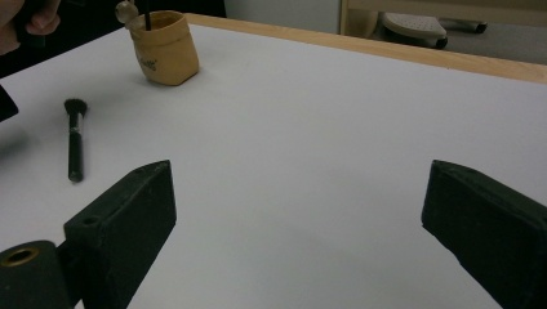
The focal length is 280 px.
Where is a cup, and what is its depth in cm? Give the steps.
Location: (165, 53)
Edges: (136, 56), (192, 40)
Apparent size = √((192 − 136)² + (56 − 40)²) = 58 px
Real size ≈ 7.6 cm
Depth = focal length × real size / apparent size = 280 × 7.6 / 58 = 36.7 cm
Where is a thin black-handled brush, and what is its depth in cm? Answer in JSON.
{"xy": [75, 106], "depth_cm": 35.1}
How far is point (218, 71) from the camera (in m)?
0.406
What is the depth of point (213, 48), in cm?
46.7
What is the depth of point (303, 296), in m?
0.177
